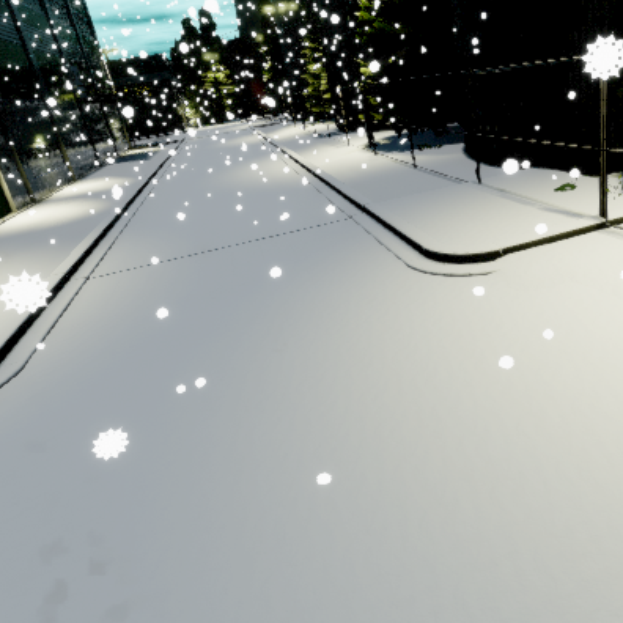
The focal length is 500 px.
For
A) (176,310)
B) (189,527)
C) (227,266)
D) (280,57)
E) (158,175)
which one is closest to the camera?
(189,527)

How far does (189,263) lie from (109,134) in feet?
136

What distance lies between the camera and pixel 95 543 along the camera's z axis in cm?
495

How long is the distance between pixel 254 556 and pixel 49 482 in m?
2.77

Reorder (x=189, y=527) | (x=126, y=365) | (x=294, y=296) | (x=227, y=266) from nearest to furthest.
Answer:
1. (x=189, y=527)
2. (x=126, y=365)
3. (x=294, y=296)
4. (x=227, y=266)

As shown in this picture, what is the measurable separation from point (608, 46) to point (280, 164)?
81.6 ft

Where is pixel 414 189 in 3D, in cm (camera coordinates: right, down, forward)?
(318, -376, 1485)

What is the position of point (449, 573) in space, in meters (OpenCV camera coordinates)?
(1.02, 1.88, 3.72)

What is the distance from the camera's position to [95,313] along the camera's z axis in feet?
34.5

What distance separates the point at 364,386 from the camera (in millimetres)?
6112

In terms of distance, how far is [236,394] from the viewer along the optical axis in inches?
261

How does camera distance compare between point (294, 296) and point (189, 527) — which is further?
point (294, 296)

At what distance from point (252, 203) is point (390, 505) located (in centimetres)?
1457

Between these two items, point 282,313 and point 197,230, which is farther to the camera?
point 197,230

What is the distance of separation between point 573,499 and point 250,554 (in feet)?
8.68

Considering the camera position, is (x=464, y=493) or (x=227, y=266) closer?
(x=464, y=493)

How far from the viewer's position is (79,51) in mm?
44531

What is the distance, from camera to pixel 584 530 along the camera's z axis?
12.1 feet

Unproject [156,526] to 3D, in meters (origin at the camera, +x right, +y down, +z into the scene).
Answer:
(-1.33, 1.88, 4.94)

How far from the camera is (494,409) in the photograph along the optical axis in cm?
514

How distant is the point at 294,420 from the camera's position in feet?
19.1

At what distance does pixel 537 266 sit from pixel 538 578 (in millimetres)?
5468

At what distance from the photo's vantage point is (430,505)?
429cm
